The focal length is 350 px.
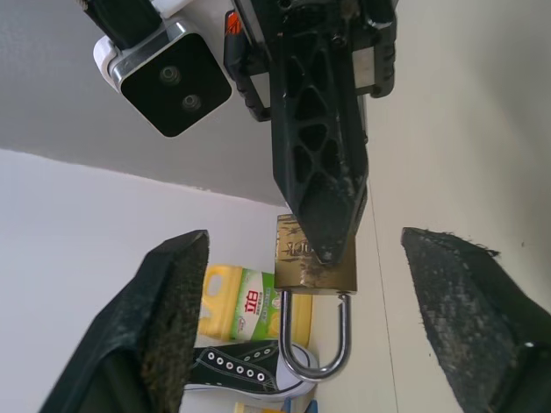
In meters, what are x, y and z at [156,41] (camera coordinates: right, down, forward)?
(-0.047, -0.065, 0.136)

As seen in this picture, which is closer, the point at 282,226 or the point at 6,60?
the point at 282,226

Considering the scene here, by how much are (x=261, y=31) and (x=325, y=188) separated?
5.7 cm

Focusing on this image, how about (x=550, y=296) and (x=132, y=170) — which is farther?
(x=132, y=170)

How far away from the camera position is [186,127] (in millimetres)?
160

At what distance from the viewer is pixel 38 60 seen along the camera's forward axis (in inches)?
23.60

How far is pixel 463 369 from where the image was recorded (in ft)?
0.232

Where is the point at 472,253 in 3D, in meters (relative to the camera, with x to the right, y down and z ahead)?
(0.043, 0.010, 0.074)

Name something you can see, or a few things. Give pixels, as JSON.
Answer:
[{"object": "silvery shackle", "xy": [326, 339]}]

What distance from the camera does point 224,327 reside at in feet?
1.887

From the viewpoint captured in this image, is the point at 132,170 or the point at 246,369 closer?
the point at 246,369

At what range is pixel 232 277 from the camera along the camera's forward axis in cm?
60.8

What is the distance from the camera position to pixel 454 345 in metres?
0.074

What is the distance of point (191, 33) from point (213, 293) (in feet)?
1.693

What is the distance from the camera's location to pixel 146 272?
72 millimetres

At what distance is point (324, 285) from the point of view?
103 millimetres

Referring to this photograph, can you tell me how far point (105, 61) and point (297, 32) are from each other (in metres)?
0.082

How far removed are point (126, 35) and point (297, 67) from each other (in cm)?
7.3
